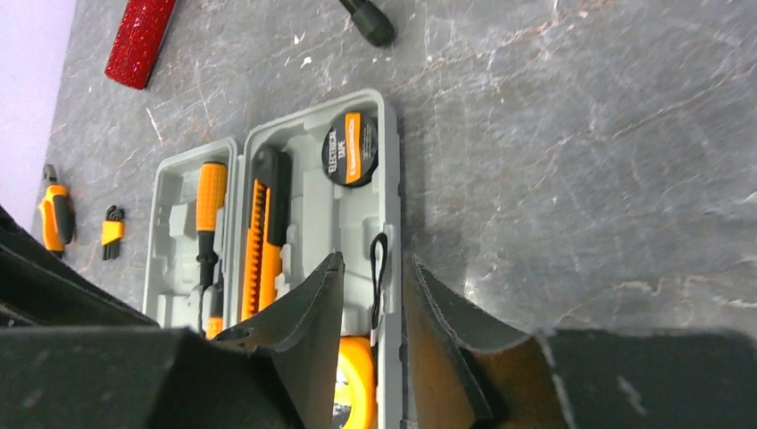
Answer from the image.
<question>Going 0.097 metres along the direction the fingers point: short of the screwdriver at [374, 26] still? (Y/N)</question>
<answer>Y</answer>
<question>Is the gripper's aim off the screwdriver at [374, 26] by no more than 0.04 metres? (Y/N)</question>
<answer>Y</answer>
